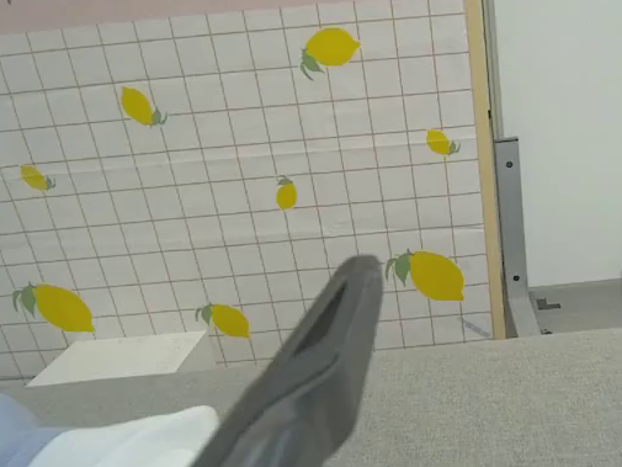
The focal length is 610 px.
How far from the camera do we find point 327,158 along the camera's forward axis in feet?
2.87

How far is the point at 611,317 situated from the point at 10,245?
980 mm

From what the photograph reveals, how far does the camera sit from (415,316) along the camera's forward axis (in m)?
0.94

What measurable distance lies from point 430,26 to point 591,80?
1.080 feet

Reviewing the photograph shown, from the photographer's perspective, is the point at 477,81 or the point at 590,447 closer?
the point at 590,447

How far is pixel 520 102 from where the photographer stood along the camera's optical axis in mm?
953

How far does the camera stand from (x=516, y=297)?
1.03m

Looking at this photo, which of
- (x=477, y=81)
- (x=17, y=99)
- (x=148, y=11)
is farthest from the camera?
(x=17, y=99)

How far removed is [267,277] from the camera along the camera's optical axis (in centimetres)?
96.5

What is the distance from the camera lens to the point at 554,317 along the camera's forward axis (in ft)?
3.49

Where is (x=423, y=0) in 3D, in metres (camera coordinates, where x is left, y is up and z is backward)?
(-0.141, 0.302, -0.768)

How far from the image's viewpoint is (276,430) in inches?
2.96

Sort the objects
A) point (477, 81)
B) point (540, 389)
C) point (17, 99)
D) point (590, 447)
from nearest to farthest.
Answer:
point (590, 447) < point (540, 389) < point (477, 81) < point (17, 99)

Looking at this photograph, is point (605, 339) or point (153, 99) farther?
point (153, 99)

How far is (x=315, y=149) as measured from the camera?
2.867 ft

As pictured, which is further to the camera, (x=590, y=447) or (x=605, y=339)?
(x=605, y=339)

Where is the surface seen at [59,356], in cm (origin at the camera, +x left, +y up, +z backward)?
(36.6, -18.5, -104.0)

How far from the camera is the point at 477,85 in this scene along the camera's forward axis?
0.79 m

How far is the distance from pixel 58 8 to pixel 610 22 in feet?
2.58

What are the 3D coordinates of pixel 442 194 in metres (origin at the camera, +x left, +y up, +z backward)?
(-0.186, 0.056, -0.854)

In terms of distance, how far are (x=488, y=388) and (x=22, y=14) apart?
2.646ft

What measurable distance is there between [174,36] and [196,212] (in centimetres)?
24.6

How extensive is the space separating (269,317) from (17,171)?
0.41m
